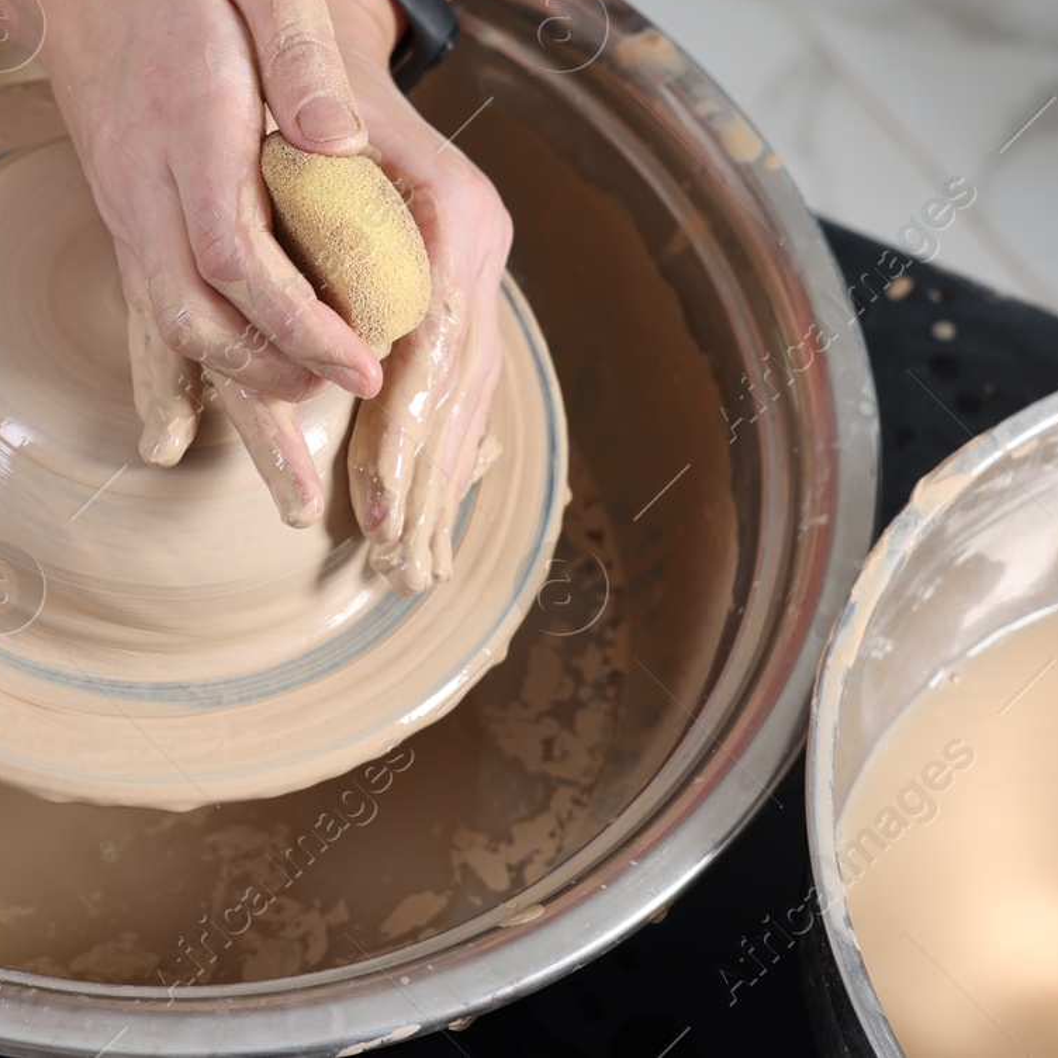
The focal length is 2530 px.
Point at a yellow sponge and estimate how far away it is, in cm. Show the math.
Pixel: (351, 239)
Edge pixels: (276, 131), (411, 329)
Size in pixels = √((411 − 276)² + (329 − 131)²) = 240 px
Physical size ≈ 6.1 cm
Distance = focal length × physical size / size in pixels = 2530 × 6.1 / 240 = 64.3 cm
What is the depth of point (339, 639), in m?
0.727
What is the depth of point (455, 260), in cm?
69.1
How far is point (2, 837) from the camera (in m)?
0.761
